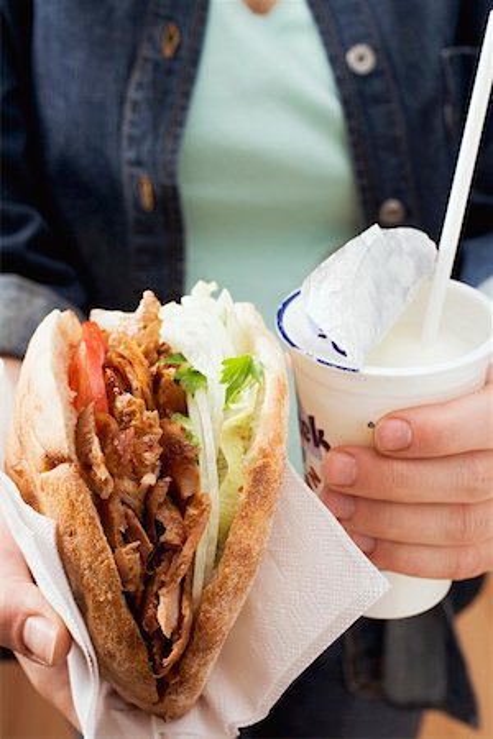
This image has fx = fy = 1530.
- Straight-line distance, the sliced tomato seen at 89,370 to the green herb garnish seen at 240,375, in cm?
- 6.6 cm
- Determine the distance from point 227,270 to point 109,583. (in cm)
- 31.4 cm
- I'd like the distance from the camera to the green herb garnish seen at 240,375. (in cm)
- 66.1 cm
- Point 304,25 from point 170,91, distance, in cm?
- 8.4 cm
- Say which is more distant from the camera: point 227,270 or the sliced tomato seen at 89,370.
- point 227,270
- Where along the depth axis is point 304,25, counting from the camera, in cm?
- 86.2 cm
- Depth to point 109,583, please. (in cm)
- 62.6 cm
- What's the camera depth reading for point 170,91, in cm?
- 87.1 cm
